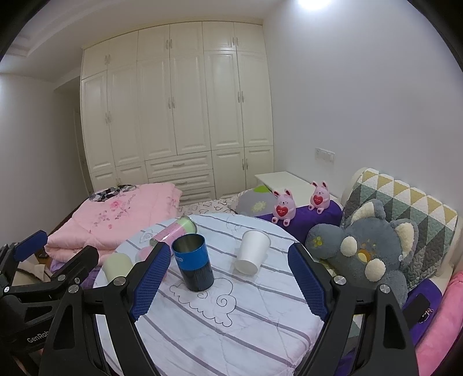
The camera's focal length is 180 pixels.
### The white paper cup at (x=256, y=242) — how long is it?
Around 10.2cm

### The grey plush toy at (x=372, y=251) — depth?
Around 52.1cm

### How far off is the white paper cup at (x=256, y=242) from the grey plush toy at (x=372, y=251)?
Around 55.0cm

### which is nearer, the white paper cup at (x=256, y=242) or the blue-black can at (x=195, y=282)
The blue-black can

